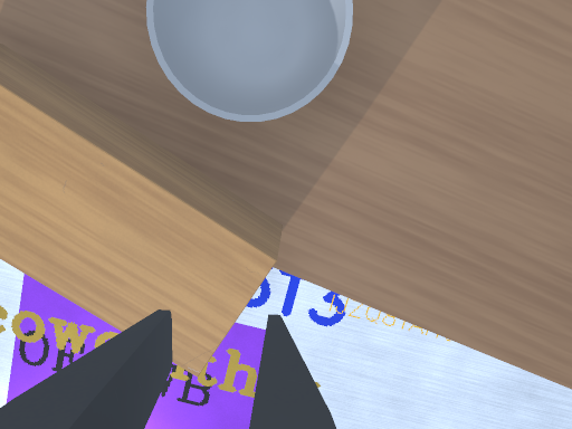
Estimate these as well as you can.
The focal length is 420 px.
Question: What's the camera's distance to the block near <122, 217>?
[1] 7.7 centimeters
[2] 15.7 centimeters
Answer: 2

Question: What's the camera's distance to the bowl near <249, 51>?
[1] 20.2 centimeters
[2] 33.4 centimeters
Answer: 1

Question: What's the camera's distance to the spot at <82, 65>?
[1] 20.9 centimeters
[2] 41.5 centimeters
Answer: 1

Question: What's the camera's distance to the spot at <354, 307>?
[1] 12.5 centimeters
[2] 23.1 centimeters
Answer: 2

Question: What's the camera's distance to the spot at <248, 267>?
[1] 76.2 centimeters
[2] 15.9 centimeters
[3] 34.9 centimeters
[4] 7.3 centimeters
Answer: 2

